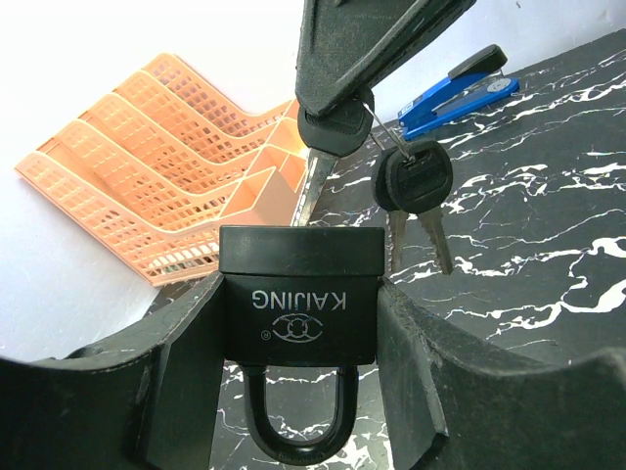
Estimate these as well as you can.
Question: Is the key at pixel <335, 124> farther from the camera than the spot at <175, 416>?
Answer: Yes.

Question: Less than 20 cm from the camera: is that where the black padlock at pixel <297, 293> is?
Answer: Yes.

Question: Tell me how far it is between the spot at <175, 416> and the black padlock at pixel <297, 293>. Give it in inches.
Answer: Approximately 2.0 in.

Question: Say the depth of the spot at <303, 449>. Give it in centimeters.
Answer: Approximately 13.5 cm.

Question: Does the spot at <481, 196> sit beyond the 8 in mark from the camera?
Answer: Yes.

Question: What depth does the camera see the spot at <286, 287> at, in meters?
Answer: Approximately 0.123 m.

